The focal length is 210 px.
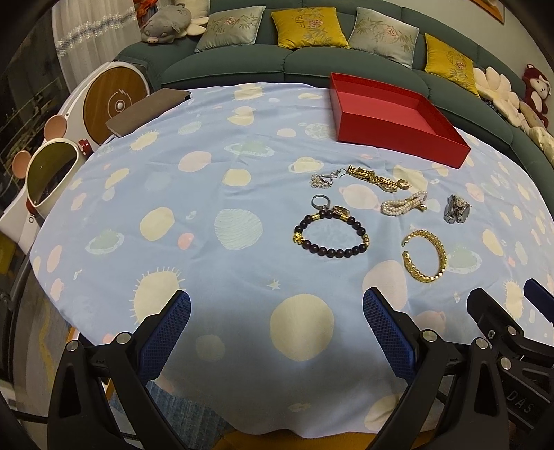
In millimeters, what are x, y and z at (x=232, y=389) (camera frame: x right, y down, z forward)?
(-35, 119, 128)

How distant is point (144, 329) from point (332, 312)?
0.450 feet

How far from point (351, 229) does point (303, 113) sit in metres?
0.252

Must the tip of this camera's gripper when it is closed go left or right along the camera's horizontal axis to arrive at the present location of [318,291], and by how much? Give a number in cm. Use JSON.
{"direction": "right", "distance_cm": 3.4}

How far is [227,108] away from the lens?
0.365 metres

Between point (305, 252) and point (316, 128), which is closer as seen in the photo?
point (305, 252)

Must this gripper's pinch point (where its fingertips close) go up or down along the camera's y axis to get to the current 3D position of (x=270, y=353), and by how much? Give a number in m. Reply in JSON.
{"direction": "down", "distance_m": 0.057}

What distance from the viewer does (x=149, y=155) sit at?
293 millimetres

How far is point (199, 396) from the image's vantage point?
0.123 meters

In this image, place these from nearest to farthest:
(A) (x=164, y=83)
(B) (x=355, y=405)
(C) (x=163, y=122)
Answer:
(B) (x=355, y=405) < (C) (x=163, y=122) < (A) (x=164, y=83)

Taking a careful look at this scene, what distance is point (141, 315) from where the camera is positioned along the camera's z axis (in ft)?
0.524

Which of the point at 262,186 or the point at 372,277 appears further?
the point at 262,186

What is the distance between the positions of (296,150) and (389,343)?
26.0 cm

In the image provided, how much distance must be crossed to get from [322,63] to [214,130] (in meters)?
0.783

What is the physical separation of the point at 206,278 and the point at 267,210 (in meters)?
0.092

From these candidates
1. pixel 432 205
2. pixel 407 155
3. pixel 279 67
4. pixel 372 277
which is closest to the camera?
pixel 372 277

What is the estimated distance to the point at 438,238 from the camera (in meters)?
0.197

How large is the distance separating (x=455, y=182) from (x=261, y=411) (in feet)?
1.251

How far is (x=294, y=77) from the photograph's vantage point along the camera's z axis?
797 mm

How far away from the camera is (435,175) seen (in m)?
0.253

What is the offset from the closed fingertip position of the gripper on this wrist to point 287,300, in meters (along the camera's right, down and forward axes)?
(0.008, 0.020, 0.038)

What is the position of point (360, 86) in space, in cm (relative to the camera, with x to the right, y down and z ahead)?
(19.2, -33.9, 38.7)

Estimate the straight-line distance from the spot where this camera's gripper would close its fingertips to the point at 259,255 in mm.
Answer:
66

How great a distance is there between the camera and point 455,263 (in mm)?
178

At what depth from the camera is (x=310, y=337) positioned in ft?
0.496

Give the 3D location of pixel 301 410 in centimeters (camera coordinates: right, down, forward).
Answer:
(1.7, 13.1, 11.8)

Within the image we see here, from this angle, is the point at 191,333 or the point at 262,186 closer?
the point at 191,333
